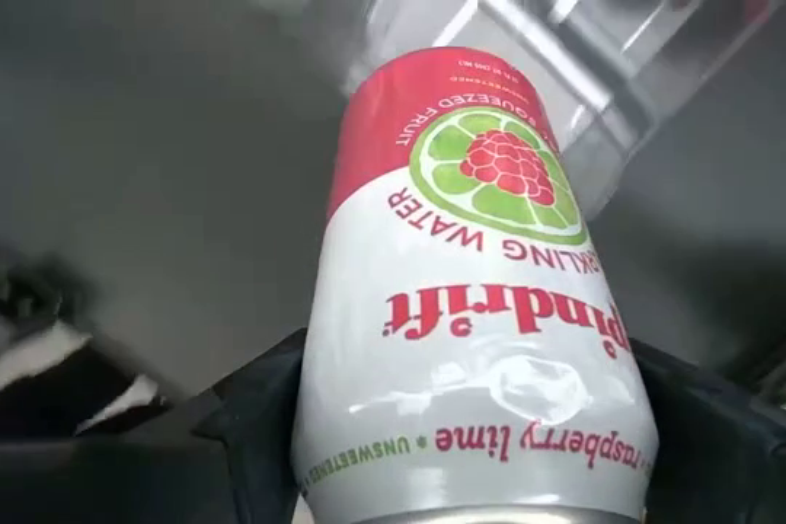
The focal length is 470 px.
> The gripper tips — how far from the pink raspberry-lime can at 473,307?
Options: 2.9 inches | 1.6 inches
1.6 inches
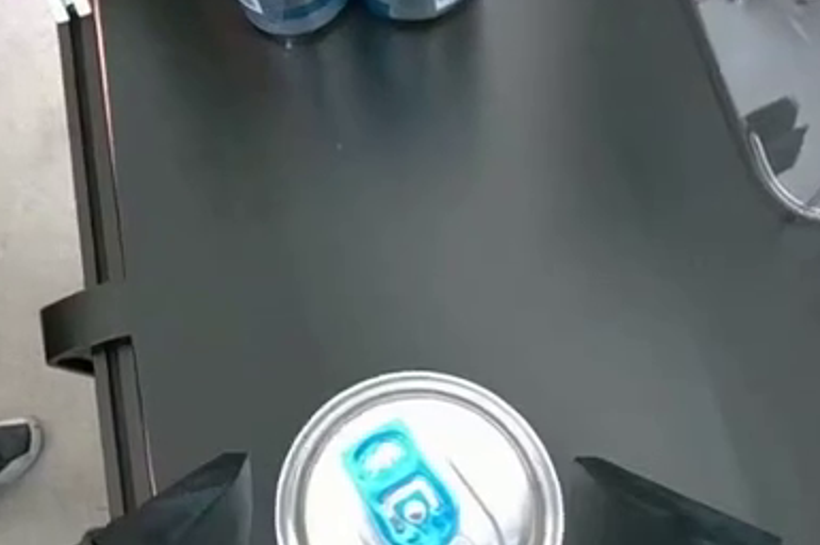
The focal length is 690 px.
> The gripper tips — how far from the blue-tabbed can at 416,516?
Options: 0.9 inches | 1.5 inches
0.9 inches
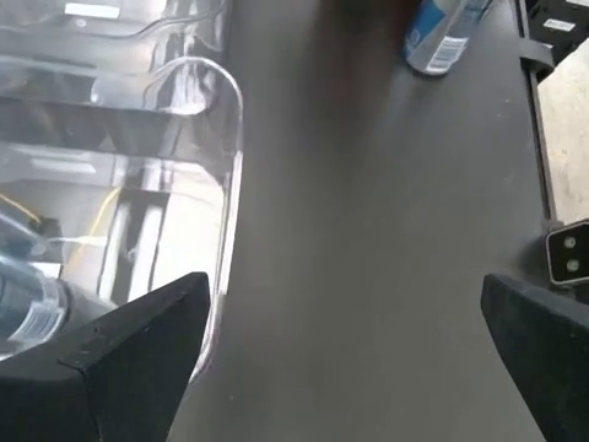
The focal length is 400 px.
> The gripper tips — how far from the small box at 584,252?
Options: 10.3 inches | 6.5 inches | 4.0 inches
10.3 inches
